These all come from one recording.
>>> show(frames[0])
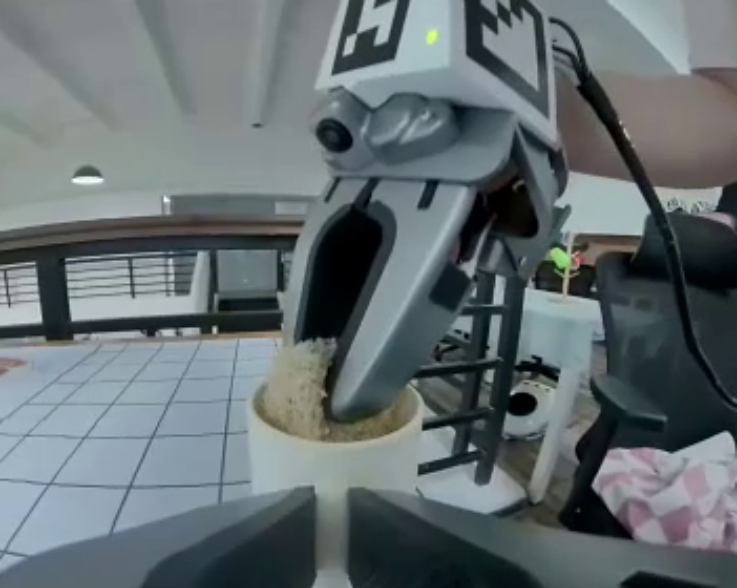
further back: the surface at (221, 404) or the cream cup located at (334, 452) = surface at (221, 404)
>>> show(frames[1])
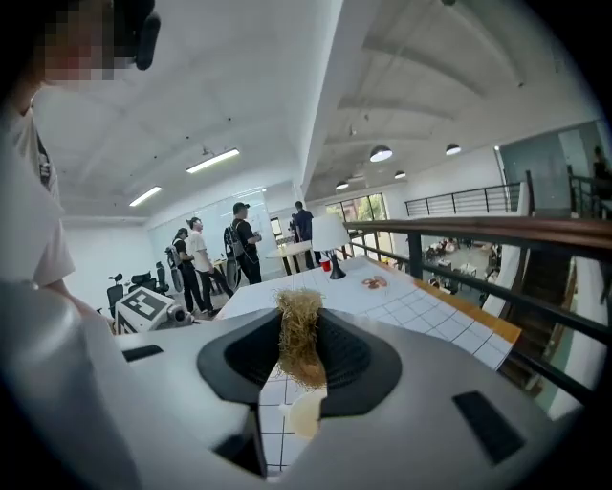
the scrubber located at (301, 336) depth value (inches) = 3.6
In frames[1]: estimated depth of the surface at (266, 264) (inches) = 155.7
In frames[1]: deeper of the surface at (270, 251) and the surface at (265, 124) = surface at (270, 251)
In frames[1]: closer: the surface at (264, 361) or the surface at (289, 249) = surface at (264, 361)
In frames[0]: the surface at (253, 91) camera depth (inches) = 171.5
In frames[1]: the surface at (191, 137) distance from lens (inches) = 93.4
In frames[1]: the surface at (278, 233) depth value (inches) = 186.6
